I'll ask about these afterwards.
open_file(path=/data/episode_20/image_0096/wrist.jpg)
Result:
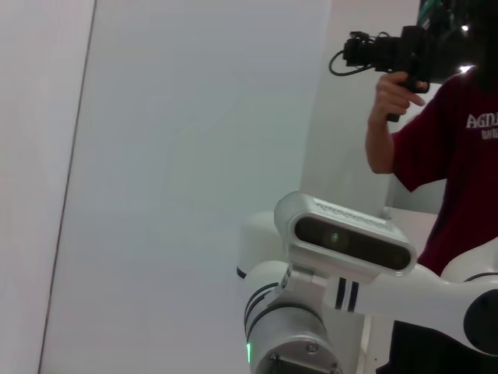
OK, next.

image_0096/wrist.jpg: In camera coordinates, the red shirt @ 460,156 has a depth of 1004 mm.
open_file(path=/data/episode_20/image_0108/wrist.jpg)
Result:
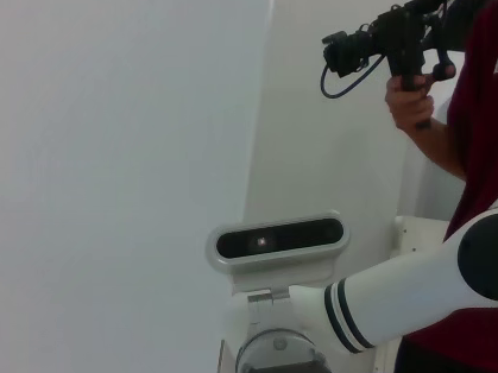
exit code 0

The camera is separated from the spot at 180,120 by 866 mm.
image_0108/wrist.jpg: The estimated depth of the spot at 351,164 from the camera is 1957 mm.
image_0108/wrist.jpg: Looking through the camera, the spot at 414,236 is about 1838 mm away.
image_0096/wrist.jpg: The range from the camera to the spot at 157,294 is 797 mm.
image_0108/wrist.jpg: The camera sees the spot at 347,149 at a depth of 1960 mm.
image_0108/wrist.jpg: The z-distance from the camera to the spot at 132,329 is 847 mm.
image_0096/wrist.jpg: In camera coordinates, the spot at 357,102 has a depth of 1872 mm.
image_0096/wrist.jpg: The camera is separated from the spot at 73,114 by 780 mm.
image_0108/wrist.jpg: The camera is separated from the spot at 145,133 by 862 mm.
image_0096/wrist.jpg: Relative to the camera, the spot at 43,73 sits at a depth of 683 mm.
